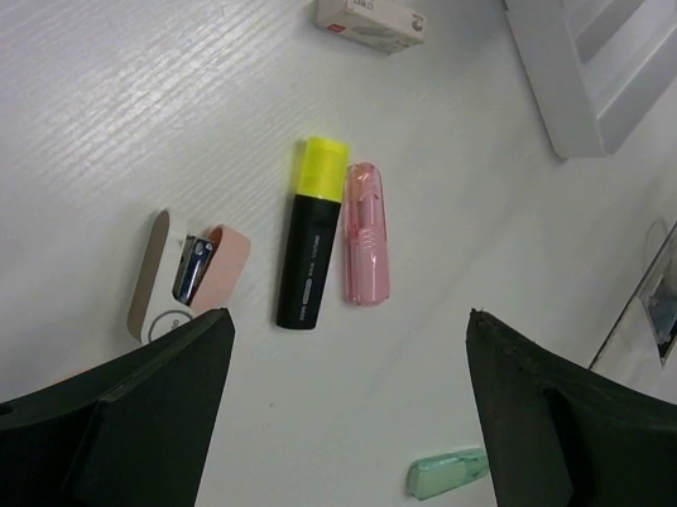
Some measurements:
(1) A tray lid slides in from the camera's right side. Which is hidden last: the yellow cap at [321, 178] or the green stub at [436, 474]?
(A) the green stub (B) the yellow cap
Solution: B
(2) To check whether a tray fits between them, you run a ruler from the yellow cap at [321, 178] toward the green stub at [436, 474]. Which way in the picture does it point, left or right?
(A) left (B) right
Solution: B
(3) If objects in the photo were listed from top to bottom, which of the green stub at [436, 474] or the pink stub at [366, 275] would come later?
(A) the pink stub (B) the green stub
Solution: B
